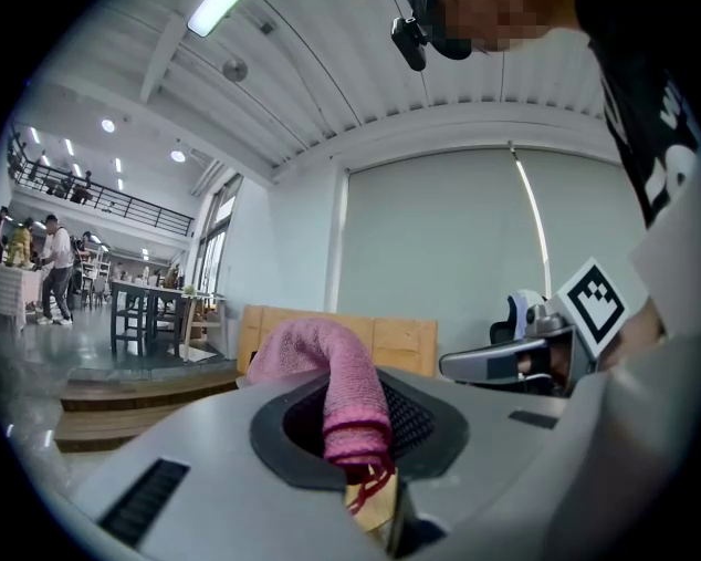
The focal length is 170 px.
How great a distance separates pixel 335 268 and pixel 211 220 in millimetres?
5611

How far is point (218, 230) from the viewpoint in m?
3.859

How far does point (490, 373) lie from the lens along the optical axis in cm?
10.1

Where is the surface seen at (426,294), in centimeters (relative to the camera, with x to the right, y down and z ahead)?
(58.1, 11.0, 120.9)

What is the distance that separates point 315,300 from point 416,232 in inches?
41.08

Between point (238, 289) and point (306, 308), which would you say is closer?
point (306, 308)

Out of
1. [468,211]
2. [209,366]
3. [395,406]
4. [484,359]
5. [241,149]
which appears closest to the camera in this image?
[395,406]

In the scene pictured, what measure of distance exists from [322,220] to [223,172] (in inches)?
215.14

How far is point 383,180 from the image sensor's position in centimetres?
155.5

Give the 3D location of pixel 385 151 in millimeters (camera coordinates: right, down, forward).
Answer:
(372, -1394, 1510)

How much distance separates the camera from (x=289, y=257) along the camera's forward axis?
5.598 ft

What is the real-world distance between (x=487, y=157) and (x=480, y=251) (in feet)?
3.266

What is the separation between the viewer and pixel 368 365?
86mm

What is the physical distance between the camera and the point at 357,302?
144.7 cm

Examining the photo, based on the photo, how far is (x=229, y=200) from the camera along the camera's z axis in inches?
156.25

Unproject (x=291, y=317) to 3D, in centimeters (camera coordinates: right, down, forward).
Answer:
(-55.1, 34.1, 148.6)

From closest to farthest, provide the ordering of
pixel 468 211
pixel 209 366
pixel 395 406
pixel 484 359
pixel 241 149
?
pixel 395 406 < pixel 484 359 < pixel 468 211 < pixel 209 366 < pixel 241 149

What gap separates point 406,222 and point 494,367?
144.6cm

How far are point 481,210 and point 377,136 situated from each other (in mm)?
1236

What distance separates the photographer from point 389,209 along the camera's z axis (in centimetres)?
146.4

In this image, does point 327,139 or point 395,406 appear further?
point 327,139

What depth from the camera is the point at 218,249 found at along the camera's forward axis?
362.4 centimetres
